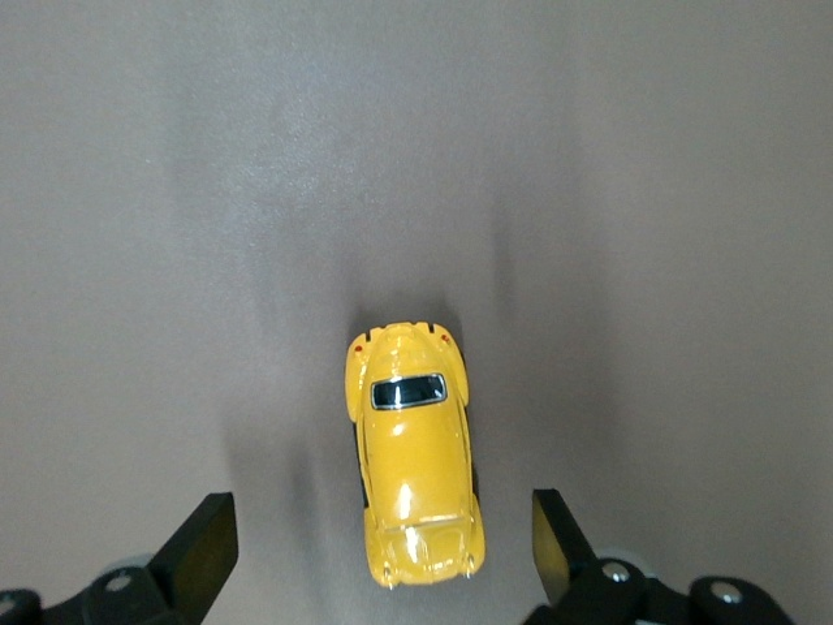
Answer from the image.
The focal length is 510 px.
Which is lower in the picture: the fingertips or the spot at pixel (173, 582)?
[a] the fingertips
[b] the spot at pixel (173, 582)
b
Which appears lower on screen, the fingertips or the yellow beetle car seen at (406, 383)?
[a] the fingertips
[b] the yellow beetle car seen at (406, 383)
a
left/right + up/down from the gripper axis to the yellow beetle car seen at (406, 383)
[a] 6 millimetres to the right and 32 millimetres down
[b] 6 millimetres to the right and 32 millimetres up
b
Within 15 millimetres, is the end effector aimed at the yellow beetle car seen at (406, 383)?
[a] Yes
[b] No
b
